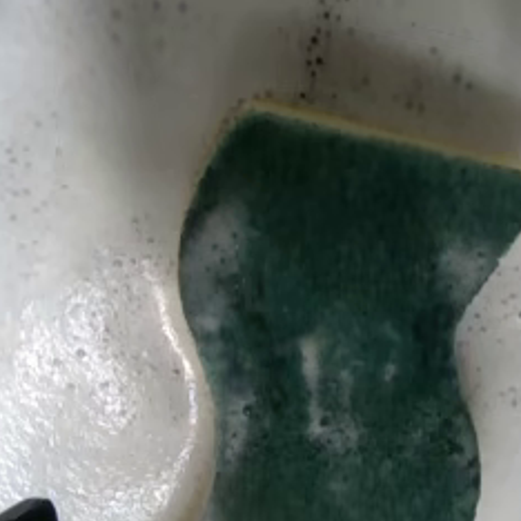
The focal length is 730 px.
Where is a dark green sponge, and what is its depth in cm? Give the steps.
Location: (341, 397)
Endpoints: (199, 349), (471, 416)
Size in pixels = √((471 - 199)² + (416 - 349)²) = 280 px
Physical size ≈ 6.5 cm
Distance = focal length × physical size / size in pixels = 730 × 6.5 / 280 = 16.9 cm
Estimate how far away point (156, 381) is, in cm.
18.1
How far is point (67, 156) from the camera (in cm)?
16.4
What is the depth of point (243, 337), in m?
0.158
